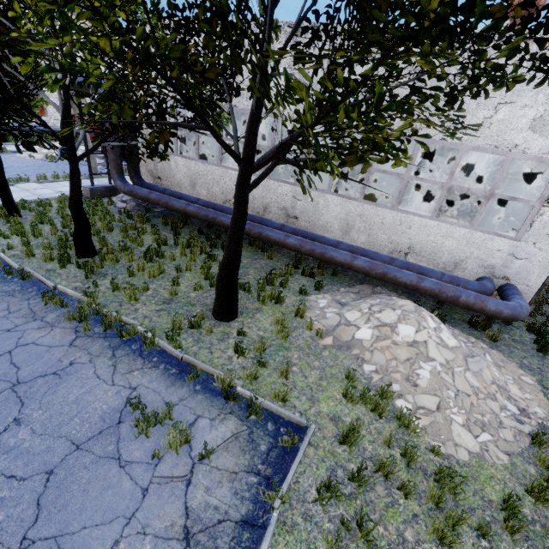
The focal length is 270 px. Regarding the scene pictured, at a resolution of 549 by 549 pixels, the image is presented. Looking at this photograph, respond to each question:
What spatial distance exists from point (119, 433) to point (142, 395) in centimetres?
80

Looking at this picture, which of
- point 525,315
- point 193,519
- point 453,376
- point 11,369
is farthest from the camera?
point 525,315

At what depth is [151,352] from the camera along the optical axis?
6.16m

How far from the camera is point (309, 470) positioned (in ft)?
14.9

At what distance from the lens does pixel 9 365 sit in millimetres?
5363

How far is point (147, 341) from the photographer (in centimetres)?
609

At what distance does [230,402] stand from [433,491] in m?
3.65

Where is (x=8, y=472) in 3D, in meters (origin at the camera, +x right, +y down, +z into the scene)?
(-3.80, 2.82, 3.92)

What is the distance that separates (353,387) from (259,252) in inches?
286

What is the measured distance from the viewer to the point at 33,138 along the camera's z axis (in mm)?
23875

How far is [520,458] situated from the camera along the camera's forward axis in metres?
5.29

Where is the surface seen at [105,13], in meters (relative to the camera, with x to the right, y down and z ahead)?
(-3.13, -4.85, 5.10)

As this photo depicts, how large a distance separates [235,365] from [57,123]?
1517 inches

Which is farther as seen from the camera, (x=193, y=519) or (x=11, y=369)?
(x=11, y=369)

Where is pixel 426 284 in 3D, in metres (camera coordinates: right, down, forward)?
(4.83, 0.31, 8.71)

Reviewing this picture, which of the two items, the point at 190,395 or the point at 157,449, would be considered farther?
the point at 190,395

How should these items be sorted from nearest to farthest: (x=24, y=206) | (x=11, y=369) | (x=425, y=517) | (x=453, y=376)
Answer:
1. (x=425, y=517)
2. (x=11, y=369)
3. (x=453, y=376)
4. (x=24, y=206)

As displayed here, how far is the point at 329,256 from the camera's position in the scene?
975cm

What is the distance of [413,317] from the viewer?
727 centimetres

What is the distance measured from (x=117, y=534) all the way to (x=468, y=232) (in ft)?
38.1

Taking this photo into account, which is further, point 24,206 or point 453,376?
point 24,206

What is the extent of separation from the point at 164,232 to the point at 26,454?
922cm

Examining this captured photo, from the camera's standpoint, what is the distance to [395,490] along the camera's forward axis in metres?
4.47
